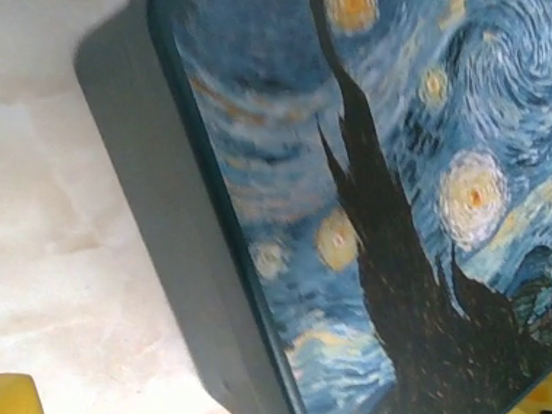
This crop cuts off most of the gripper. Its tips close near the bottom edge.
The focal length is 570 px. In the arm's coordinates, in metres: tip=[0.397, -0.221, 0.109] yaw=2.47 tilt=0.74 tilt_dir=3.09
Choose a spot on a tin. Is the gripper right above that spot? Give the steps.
Tin: at (449, 137)
Where the gripper would land: (268, 374)
Offset right in the image: about 0.045 m
Offset up in the image: about 0.046 m
Image right, in the arm's axes = (cos(yaw), sin(yaw)) = (cos(2.47), sin(2.47)) = (-0.783, 0.622)
Image up, in the arm's axes = (-sin(yaw), cos(yaw)) = (-0.622, -0.783)
Move = offset right * image right + offset up * image up = 0.045 * (-0.783, 0.622) + 0.046 * (-0.622, -0.783) = (-0.064, -0.008) m
Goal = tip + move = (0.397, -0.221) + (-0.064, -0.008) = (0.333, -0.229) m
Distance to move = sqrt((-0.064)^2 + (-0.008)^2) = 0.064 m
Lined up (within 0.02 m)? 0.064 >= 0.02, so no
